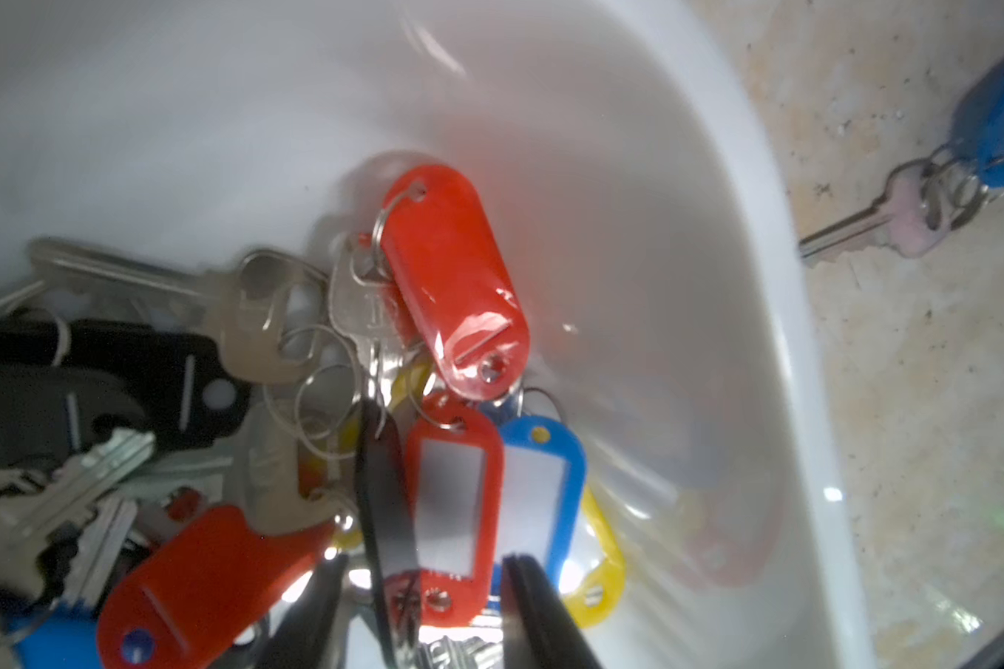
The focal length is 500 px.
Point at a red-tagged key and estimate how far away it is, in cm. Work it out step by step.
Location: (439, 244)
Edges: (410, 171), (497, 397)
Size in the image = sqrt((497 - 410)^2 + (397 - 171)^2) = 242 px
Real size: about 4.7 cm
Depth = focal length * real size / size in the image = 500 * 4.7 / 242 = 9.7 cm
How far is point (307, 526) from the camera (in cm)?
10.2
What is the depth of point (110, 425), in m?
0.09
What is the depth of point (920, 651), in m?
0.18
